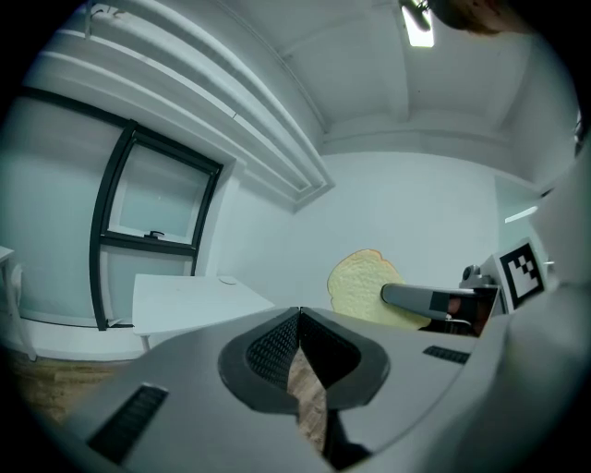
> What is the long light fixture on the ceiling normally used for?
Lighting the room
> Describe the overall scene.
This is a wide fisheye view of a white-walled room with pipes running along the upper wall and a dark-framed window on the left. A gripper fills the bottom of the view, and another gripper on the right holds what looks like a slice of bread. A white table stands near the window.
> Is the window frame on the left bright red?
No, the window frame on the left is black.
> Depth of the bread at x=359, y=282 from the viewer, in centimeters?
17cm
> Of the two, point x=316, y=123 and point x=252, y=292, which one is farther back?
Point x=316, y=123
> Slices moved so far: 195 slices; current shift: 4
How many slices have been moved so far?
195 slices have been moved so far.
